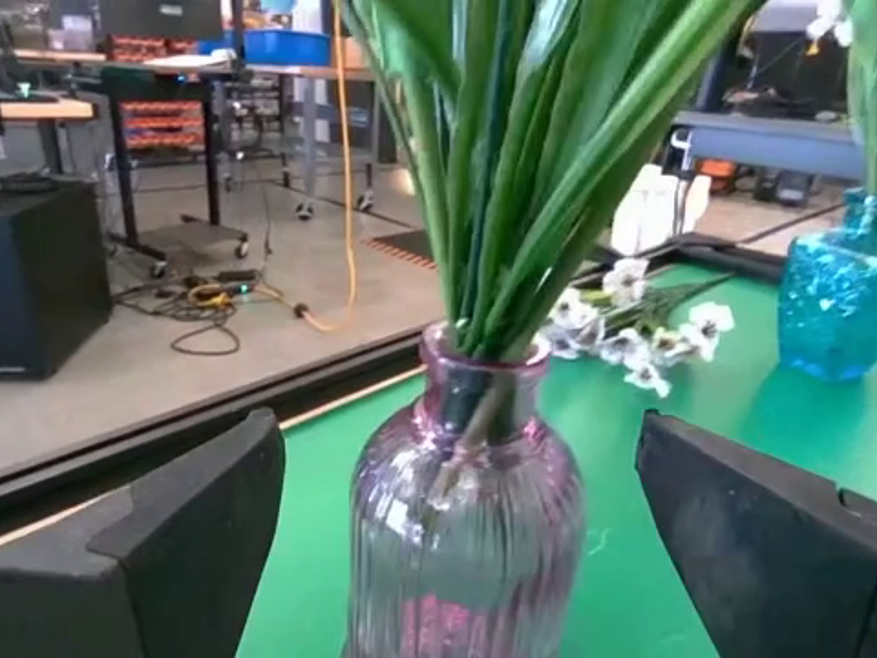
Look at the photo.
Query: In the camera image, which way does the gripper travel when it goes straight from the ribbed pink vase at pixel <466, 487> over to the teal vase at pixel <859, 267>: left or right?
Result: right
Query: If you rotated the image a half turn, which side of the ribbed pink vase at pixel <466, 487> would the teal vase at pixel <859, 267> be on, right or left?
Result: left
